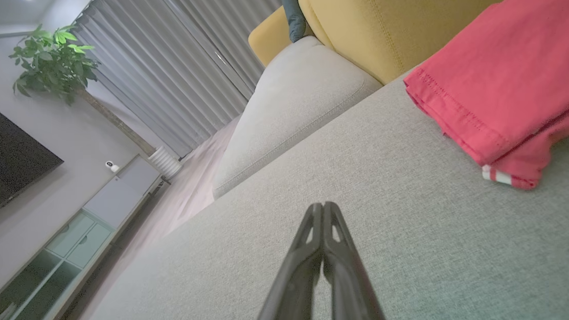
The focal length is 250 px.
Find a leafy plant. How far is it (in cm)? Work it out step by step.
Position in the image: (54, 63)
Edges: (51, 32), (57, 97)
Span in the image = √((57 − 51)² + (97 − 32)²) = 65 px
Physical span ≈ 72.0 cm
Distance from the camera = focal length × physical span / span in the image = 250 × 72.0 / 65 = 276.9 cm
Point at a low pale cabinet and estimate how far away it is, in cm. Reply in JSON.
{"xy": [70, 241], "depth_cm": 190.7}
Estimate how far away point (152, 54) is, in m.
3.325
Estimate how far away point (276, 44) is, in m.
2.538
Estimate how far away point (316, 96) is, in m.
0.660
